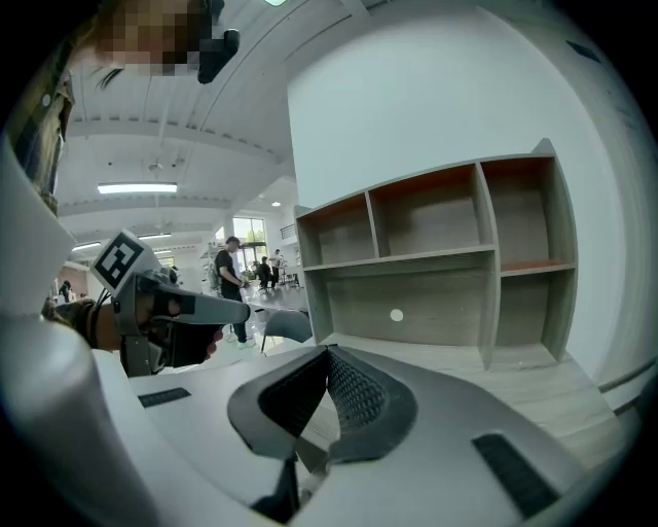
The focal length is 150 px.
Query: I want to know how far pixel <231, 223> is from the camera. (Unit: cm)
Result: Roughly 347.4 cm from the viewpoint.
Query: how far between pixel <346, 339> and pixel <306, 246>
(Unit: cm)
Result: Best guess: 43.6 cm.
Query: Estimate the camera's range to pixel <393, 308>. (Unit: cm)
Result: It's roughly 54.7 cm from the lens.
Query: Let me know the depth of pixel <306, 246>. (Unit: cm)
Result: 63.1 cm from the camera.
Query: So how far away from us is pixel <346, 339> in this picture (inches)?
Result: The depth is 25.3 in.
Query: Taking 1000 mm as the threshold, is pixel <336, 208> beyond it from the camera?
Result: No
